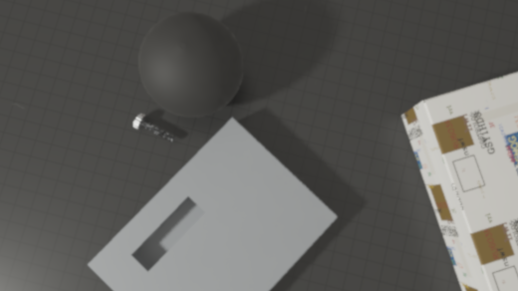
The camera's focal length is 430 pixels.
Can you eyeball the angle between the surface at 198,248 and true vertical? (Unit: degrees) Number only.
90
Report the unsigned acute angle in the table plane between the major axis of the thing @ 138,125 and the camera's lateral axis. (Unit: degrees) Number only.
29
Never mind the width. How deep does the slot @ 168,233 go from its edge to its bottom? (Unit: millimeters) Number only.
11
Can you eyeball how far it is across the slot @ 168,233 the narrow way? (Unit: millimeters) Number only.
13
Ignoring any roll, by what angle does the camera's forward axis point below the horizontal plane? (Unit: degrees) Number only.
81
